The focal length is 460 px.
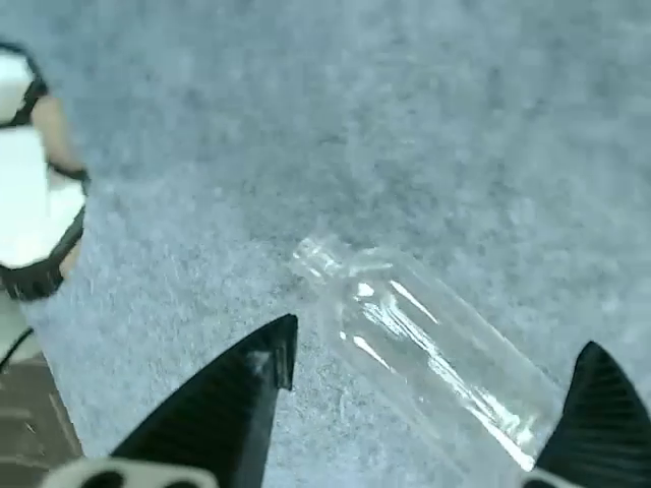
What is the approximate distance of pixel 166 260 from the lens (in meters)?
0.20

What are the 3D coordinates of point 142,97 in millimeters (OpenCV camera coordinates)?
(-75, -57, 177)

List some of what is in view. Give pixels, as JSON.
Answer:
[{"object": "clear plastic bottle", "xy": [408, 325]}]

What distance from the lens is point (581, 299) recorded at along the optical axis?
6.03 inches

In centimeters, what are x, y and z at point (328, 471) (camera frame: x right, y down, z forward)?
(-0.4, 10.5, 21.4)

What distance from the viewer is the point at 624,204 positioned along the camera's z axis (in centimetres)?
14.0

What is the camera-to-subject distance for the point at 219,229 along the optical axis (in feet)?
0.62

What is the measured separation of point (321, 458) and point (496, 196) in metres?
0.14

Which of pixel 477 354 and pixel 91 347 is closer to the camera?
pixel 477 354

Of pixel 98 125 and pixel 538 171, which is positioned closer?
pixel 538 171

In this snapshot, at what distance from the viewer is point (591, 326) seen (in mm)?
155

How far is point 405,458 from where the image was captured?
0.646ft

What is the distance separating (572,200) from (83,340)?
0.23 m

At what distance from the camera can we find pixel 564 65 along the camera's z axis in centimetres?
13.3

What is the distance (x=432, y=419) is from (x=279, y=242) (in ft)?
0.31

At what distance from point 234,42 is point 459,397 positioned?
0.15 m

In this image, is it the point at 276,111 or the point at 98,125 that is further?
the point at 98,125

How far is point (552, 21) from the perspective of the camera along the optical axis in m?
0.13
